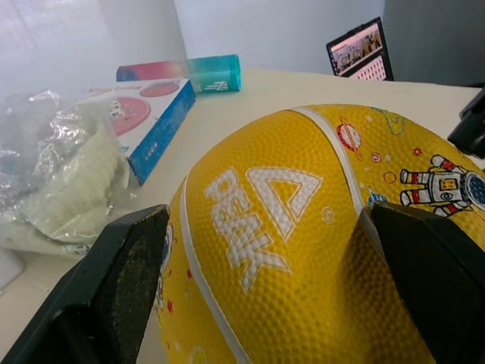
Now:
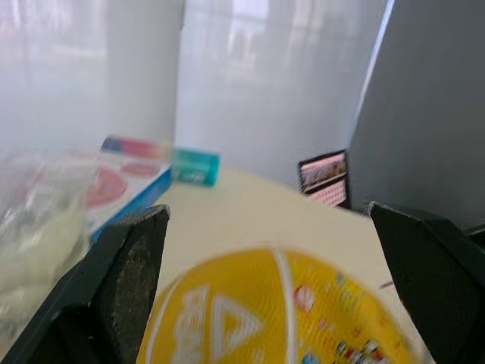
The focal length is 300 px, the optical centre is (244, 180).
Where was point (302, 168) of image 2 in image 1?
[332, 50]
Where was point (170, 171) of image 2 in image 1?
[190, 84]
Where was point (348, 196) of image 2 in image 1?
[387, 72]
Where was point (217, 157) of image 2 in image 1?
[234, 57]
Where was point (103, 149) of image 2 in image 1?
[119, 80]
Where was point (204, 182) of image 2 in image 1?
[229, 87]
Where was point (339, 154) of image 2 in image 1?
[372, 24]
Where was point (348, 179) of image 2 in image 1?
[386, 53]
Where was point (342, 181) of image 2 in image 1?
[380, 57]
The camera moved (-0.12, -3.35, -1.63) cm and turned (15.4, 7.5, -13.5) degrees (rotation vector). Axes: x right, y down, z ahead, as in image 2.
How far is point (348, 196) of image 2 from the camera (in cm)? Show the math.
Same point in image 1: (387, 72)
Lens distortion: small
Corrected for the turn = (387, 72) rotated by (-15.4, -7.5, 13.5) degrees = (347, 188)
Disparity in y = 188 − 196 = -8 px, too small to triangulate
Estimated depth ≈ 109.0 cm
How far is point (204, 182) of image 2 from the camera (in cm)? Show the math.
Same point in image 1: (229, 87)
Lens distortion: small
Corrected for the turn = (229, 87) rotated by (-15.4, -7.5, 13.5) degrees = (203, 164)
Disparity in y = 164 − 182 = -18 px
Pixels from centre = 164 − 180 = -16 px
Depth = (focal length × move down − pixels from centre × move ahead) ÷ disparity = (300 × (-3.35) − (-16) × (-1.63)) ÷ (-18) = (-1005 − 26.08) ÷ (-18) = -1031.08 ÷ (-18) = 57.3 cm
